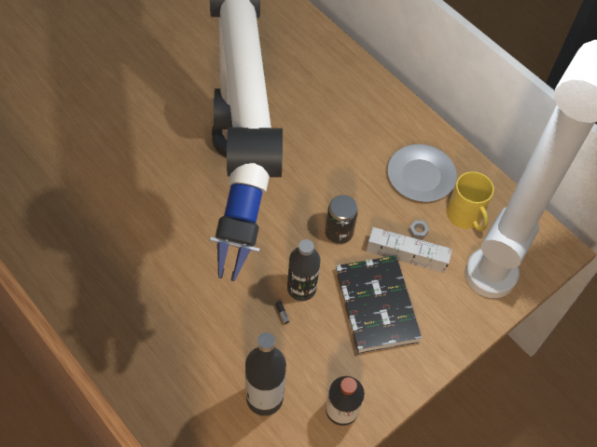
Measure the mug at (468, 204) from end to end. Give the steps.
Actual span ≈ 13.1 cm
Endpoints: (464, 228), (475, 173)
Apparent span = √((475 − 464)² + (228 − 173)²) = 56 px
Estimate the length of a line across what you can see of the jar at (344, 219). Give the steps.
Actual span ≈ 6.3 cm
Endpoints: (327, 216), (355, 222)
Apparent span = √((355 − 327)² + (222 − 216)²) = 29 px
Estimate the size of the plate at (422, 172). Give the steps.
Actual span ≈ 16.1 cm
Endpoints: (388, 172), (455, 172)
Apparent span = 455 − 388 = 67 px
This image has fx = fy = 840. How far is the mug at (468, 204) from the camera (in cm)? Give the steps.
Distance = focal length × actual span / apparent span = 840 × 13.1 / 56 = 196.5 cm
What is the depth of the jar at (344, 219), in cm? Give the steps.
Distance = focal length × actual span / apparent span = 840 × 6.3 / 29 = 182.5 cm
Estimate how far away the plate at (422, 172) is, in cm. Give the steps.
Distance = focal length × actual span / apparent span = 840 × 16.1 / 67 = 201.9 cm
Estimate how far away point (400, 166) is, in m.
2.013
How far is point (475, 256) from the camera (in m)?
1.864
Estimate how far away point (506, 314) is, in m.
1.833
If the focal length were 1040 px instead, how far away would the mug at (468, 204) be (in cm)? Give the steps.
Distance = focal length × actual span / apparent span = 1040 × 13.1 / 56 = 243.3 cm
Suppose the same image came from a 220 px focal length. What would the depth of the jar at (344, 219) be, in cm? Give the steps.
Distance = focal length × actual span / apparent span = 220 × 6.3 / 29 = 47.8 cm
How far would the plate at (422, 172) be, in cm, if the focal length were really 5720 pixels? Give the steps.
Distance = focal length × actual span / apparent span = 5720 × 16.1 / 67 = 1374.5 cm
